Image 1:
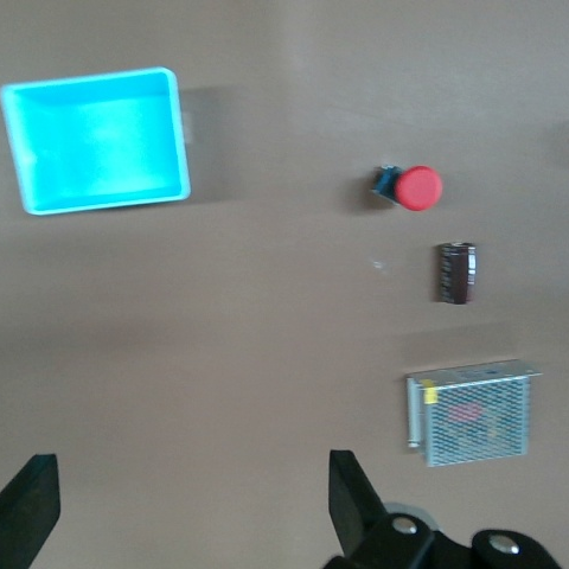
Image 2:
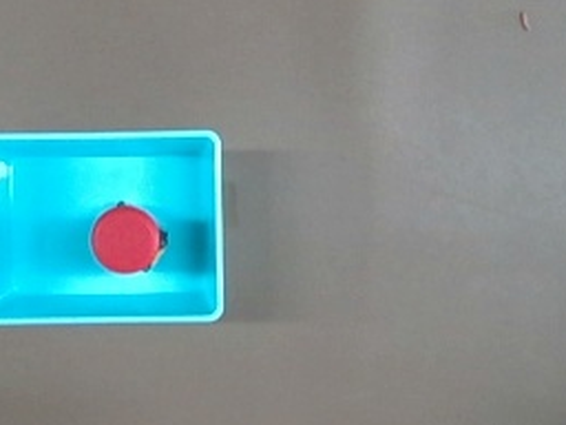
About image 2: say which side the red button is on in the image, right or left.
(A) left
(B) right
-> A
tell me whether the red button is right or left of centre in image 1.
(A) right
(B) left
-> A
